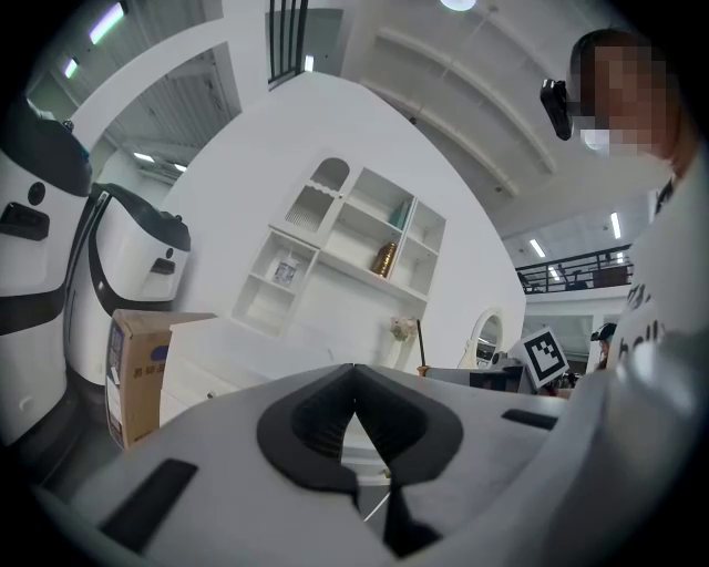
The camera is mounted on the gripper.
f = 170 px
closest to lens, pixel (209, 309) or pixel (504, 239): pixel (209, 309)
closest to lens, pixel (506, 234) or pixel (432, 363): pixel (432, 363)
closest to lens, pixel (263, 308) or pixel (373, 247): pixel (263, 308)
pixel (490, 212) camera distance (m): 4.88
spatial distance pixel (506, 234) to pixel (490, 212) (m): 1.28
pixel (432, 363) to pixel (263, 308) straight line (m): 1.32
